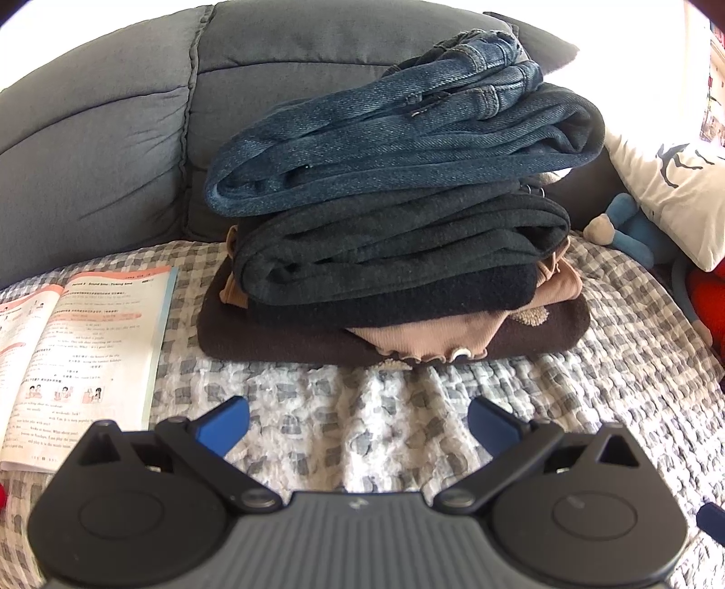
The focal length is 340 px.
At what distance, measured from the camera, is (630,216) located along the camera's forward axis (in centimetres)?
44.4

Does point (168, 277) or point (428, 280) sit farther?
point (168, 277)

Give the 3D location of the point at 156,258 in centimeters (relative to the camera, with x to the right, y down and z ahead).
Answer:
(-28.7, -8.6, 41.9)

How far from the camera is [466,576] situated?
39mm

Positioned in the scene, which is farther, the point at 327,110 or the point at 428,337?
the point at 428,337

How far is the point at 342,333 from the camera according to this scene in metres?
0.278

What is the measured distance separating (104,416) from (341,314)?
230mm

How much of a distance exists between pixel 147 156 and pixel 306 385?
41.8 cm

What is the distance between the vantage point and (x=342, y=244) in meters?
0.194

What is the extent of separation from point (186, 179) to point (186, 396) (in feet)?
1.221

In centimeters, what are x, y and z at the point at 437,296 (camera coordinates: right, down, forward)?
(5.8, -1.6, 23.9)

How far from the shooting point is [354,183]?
18.3 centimetres

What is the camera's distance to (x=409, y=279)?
0.697ft

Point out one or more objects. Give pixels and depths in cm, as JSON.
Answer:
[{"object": "open textbook", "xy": [77, 358], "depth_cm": 26.5}]

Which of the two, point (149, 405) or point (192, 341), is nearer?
point (149, 405)

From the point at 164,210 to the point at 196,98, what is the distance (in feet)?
0.611

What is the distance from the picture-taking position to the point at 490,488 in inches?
2.43

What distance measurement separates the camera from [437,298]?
0.787 feet
